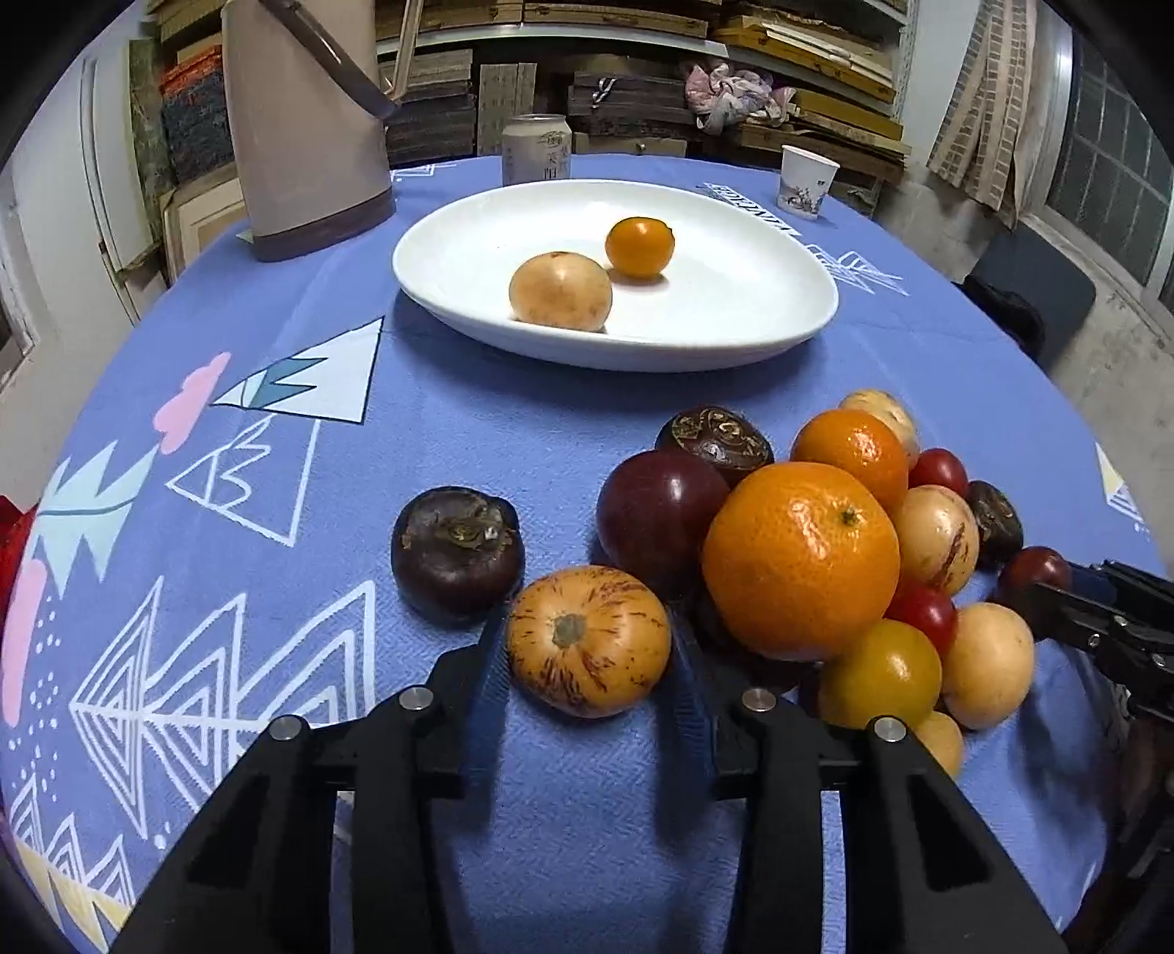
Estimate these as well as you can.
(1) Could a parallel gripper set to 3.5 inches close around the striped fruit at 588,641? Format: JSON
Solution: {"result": true}
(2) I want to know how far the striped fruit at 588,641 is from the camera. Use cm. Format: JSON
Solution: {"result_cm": 9.9}
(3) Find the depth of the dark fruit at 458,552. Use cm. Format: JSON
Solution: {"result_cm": 11.6}
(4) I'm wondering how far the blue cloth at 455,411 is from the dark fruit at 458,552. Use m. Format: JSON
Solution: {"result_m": 0.084}
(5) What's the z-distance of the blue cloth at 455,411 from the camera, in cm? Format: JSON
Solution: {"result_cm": 18.0}
